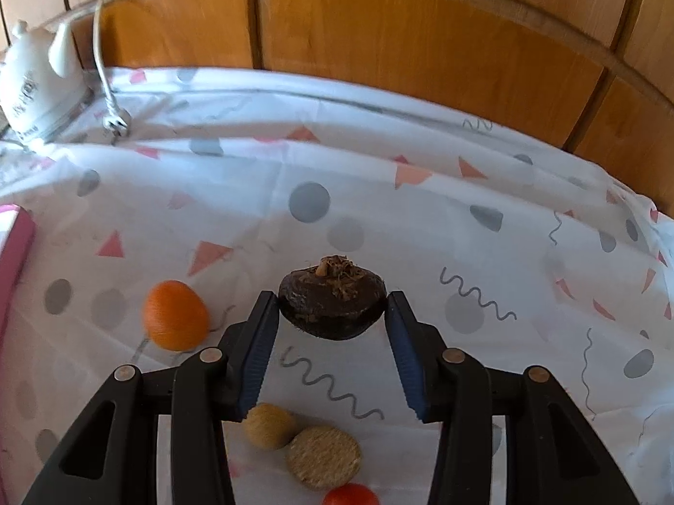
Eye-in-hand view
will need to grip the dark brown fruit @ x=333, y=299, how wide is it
I'd estimate 3.7 cm.

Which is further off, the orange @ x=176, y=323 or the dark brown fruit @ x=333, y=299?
Farther: the orange

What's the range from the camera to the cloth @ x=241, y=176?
About 22.2 cm from the camera.

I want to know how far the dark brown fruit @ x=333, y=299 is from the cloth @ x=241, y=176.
Roughly 14.9 cm in a straight line.

